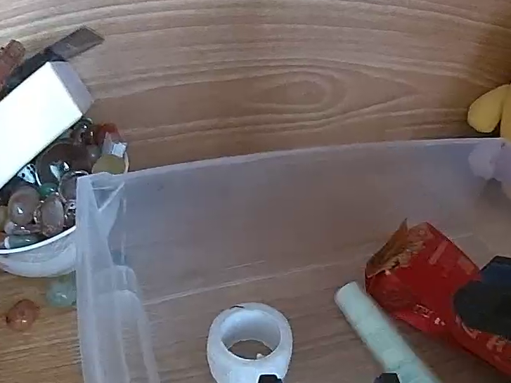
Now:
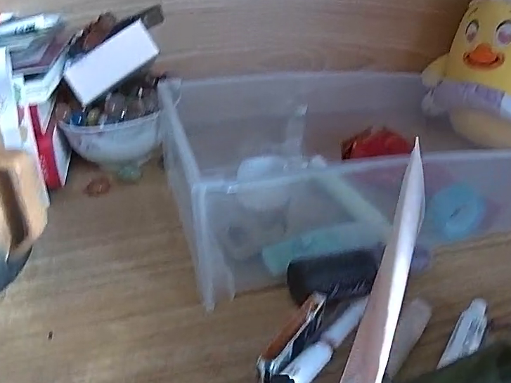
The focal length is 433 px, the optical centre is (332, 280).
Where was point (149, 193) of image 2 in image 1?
hidden
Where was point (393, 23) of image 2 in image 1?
[441, 42]
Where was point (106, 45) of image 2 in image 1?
[6, 105]
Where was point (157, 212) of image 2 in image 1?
hidden
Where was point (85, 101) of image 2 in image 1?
out of view
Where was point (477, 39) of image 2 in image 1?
out of view
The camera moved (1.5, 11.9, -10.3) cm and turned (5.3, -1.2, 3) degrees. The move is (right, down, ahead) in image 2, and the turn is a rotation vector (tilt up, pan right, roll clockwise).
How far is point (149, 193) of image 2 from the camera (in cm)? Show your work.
Same point in image 1: hidden, so can't triangulate
Depth by eye: about 30.1 cm
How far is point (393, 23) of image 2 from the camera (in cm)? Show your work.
Same point in image 1: (441, 42)
Lens distortion: too large to triangulate
Depth by eye: about 41.1 cm
